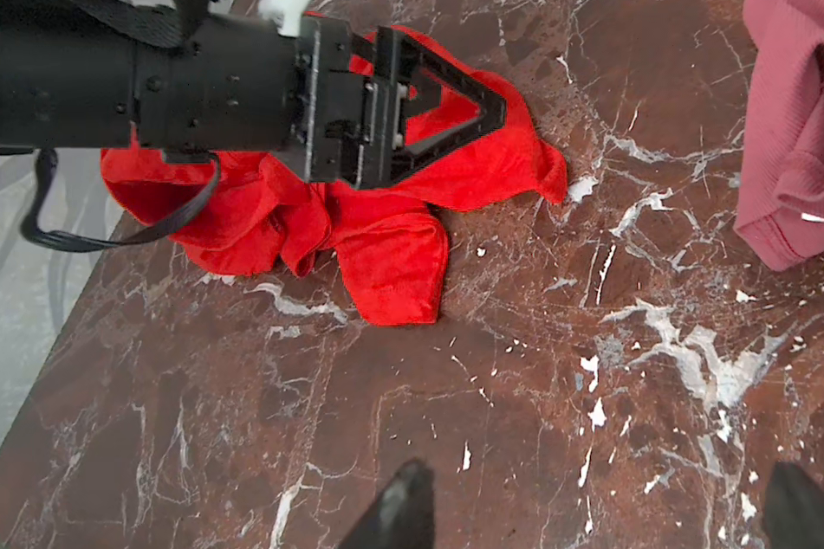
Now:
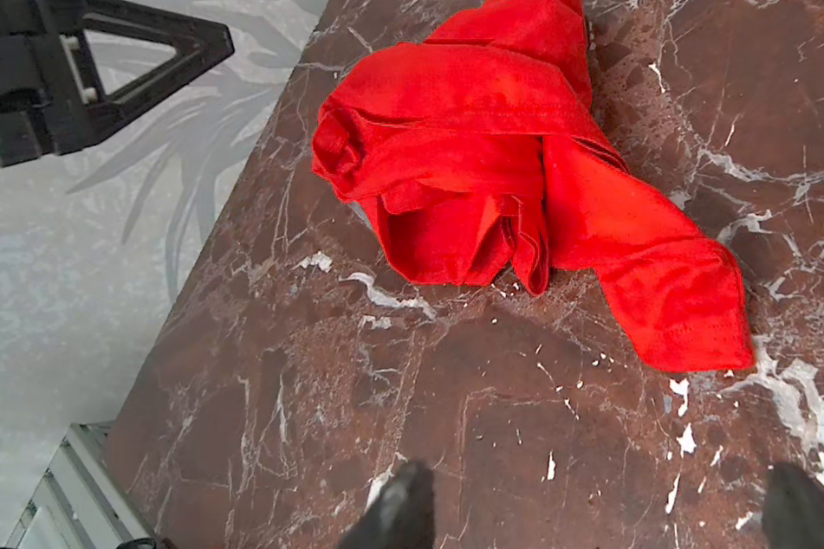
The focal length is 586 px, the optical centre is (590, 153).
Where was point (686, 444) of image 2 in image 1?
[597, 418]
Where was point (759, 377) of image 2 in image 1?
[664, 346]
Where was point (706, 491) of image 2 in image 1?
[616, 460]
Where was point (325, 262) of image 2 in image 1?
[228, 276]
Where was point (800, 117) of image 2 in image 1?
[697, 99]
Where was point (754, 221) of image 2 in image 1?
[656, 199]
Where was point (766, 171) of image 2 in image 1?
[667, 151]
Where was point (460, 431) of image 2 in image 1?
[373, 433]
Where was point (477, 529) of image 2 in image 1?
hidden
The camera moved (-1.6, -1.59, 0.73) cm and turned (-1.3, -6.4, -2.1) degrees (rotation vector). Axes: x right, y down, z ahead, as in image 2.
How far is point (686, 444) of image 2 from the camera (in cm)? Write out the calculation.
In image 1: (597, 418)
Lens distortion: small, but non-square pixels can throw off triangulation
Depth by eye ≈ 29.8 cm
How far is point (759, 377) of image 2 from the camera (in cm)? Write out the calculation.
In image 1: (664, 346)
Lens distortion: small, but non-square pixels can throw off triangulation
Depth by eye ≈ 29.3 cm
